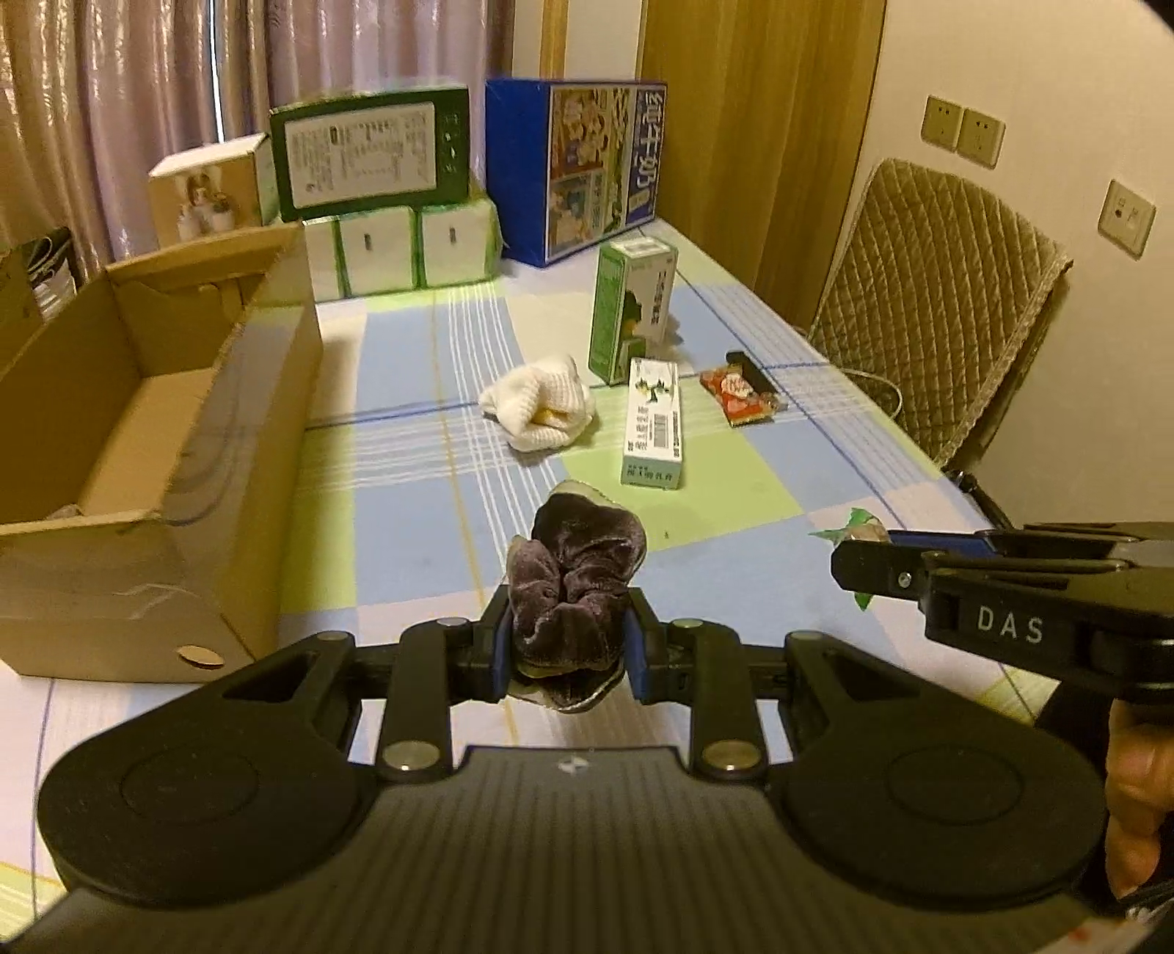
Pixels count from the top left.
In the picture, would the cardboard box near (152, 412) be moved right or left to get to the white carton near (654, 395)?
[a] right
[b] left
a
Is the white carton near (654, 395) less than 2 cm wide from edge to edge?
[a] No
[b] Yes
a
